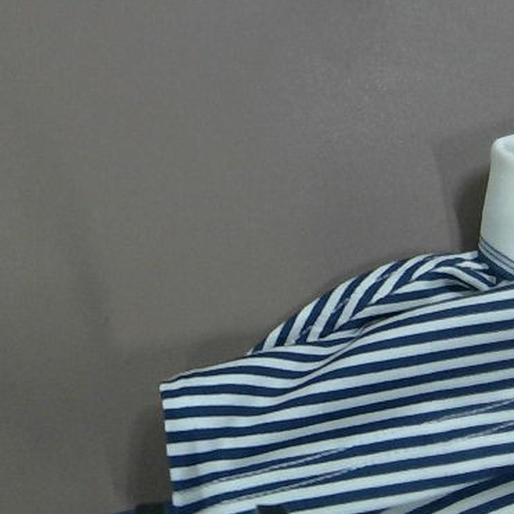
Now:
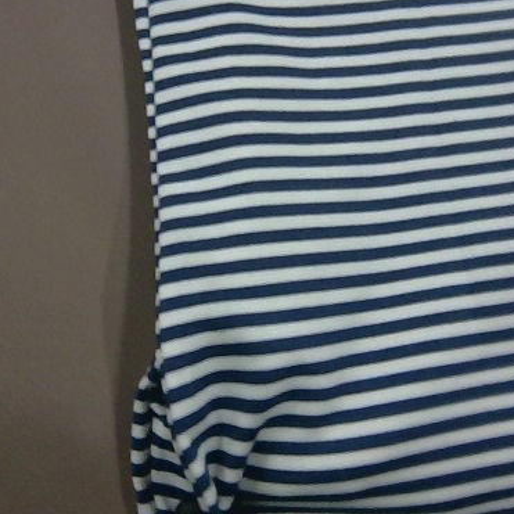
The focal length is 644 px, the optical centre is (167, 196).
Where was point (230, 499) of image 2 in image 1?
out of view
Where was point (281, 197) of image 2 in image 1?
out of view
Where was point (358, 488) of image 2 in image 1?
out of view
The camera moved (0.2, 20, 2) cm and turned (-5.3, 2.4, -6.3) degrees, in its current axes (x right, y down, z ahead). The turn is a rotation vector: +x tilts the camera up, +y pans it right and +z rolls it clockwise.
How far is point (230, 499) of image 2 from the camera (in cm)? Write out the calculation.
Match in image 1: out of view, so can't triangulate
Estimated depth ≈ 16.8 cm
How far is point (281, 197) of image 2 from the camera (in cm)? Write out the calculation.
Match in image 1: out of view, so can't triangulate
Estimated depth ≈ 19.4 cm
